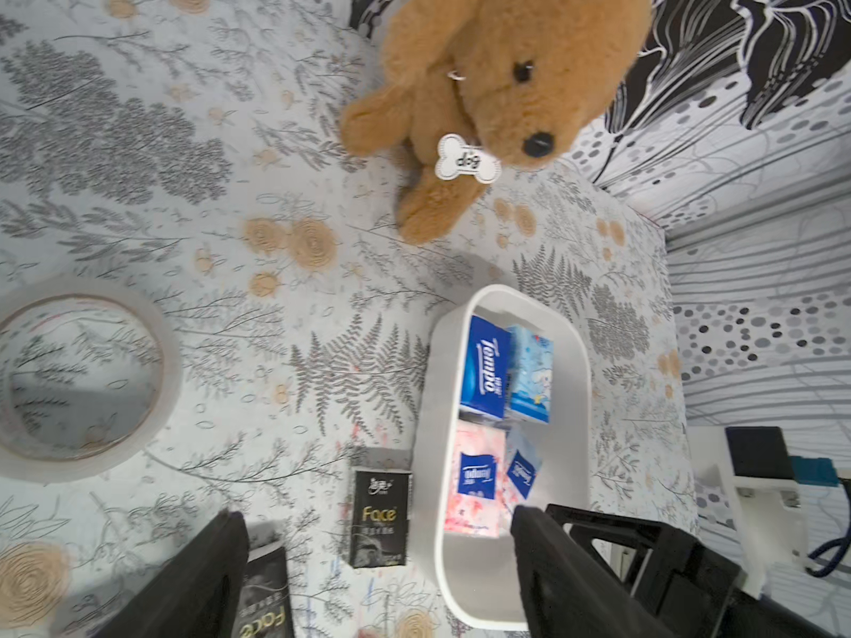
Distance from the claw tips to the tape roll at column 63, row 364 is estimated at 22 centimeters.
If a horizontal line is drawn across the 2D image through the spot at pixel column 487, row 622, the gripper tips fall above it.
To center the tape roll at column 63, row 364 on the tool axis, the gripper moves 19 centimeters to the left and 3 centimeters down.
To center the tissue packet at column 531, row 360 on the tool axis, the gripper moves 14 centimeters to the right and 8 centimeters down.
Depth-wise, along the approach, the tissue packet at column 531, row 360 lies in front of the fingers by 21 centimeters.
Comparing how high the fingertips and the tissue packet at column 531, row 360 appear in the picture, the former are lower.
